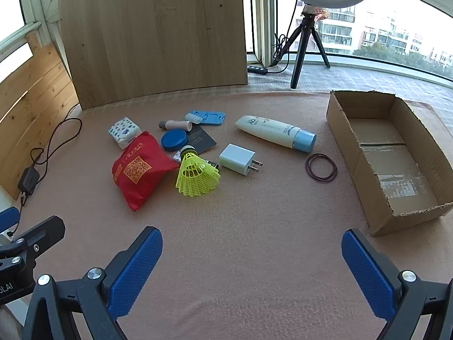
**Question:** Distance, the tissue pack located at (124, 132) to the dark card located at (202, 138) (mm)? Tell me briefly.
**Answer:** ~168 millimetres

**Question:** width check, the white charger plug located at (238, 159) vs 50 millimetres: is it wider
Return a boolean.
**Answer:** False

**Question:** Determine the distance from the empty cardboard box located at (360, 166) to the red bag located at (139, 171). [mm] Tell me briefly.
**Answer:** Looks like 317 millimetres.

**Question:** open gripper how much for the yellow shuttlecock located at (196, 175) (mm)? Tell me briefly.
**Answer:** Close to 58 millimetres.

**Question:** From the small pink bottle located at (177, 125), how far is the tripod located at (304, 35) (mm)? Tell me briefly.
**Answer:** Around 363 millimetres.

